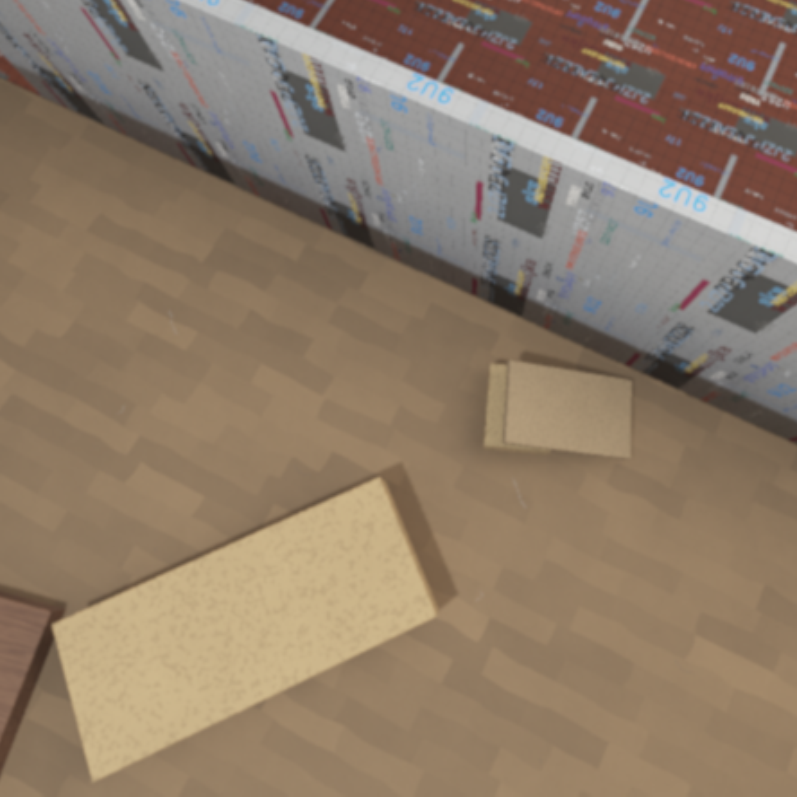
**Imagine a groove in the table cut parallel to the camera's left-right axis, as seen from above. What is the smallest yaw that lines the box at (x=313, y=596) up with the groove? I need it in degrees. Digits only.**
23

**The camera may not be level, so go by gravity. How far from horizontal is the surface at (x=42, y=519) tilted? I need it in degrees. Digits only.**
0

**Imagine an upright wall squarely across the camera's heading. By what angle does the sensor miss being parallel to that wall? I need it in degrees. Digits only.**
76

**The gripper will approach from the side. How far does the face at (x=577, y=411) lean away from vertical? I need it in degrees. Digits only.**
74

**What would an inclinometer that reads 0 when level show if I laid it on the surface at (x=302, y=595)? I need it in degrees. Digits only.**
0

